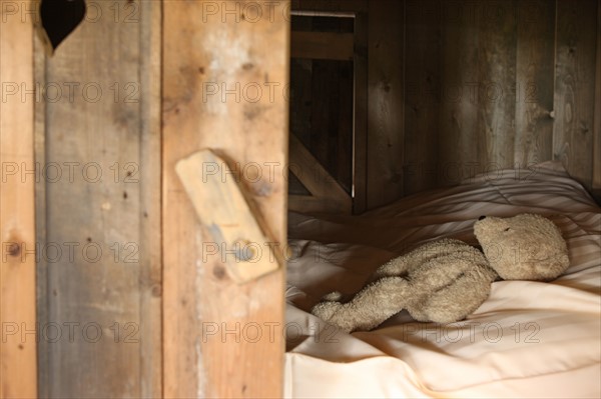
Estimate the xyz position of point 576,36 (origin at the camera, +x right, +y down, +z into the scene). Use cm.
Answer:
(165, -98, 383)

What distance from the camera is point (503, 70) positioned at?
155 inches

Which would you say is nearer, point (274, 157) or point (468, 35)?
point (274, 157)

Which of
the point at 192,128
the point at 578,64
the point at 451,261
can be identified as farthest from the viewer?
the point at 578,64

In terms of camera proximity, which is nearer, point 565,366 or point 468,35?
point 565,366

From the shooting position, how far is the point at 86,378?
1.34 metres

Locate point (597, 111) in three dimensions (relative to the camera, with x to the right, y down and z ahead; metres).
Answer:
(1.77, -0.52, 3.81)

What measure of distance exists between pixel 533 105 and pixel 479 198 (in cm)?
89

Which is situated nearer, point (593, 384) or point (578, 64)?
point (593, 384)

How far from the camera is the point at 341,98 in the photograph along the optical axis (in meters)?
4.18

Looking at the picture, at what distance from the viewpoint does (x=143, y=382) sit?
1331 millimetres

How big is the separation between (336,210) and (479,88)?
118cm

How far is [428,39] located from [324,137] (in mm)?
903

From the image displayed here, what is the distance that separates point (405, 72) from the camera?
4055 millimetres

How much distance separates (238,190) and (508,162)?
3.04 metres

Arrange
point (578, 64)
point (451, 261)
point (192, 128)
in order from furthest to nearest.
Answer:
point (578, 64)
point (451, 261)
point (192, 128)

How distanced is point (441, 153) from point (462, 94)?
1.28 ft

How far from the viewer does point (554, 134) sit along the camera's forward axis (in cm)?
386

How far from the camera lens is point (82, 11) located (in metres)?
1.87

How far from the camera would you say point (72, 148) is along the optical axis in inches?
51.1

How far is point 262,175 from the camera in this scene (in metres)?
1.29

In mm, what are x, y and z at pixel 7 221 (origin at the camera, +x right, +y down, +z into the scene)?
(-592, 45, 1292)

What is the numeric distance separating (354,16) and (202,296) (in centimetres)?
311
